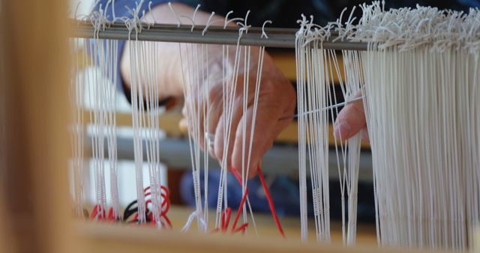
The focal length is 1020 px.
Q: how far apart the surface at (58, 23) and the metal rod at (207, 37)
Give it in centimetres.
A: 45.6 centimetres.
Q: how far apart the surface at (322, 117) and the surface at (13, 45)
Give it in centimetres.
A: 51.5 centimetres.
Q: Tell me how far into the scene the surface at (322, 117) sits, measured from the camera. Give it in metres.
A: 1.036 metres.
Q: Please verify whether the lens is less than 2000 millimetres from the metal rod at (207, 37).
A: Yes.
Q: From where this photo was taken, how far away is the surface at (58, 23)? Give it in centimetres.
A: 56.9 centimetres.
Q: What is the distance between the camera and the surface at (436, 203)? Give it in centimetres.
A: 100.2 centimetres.
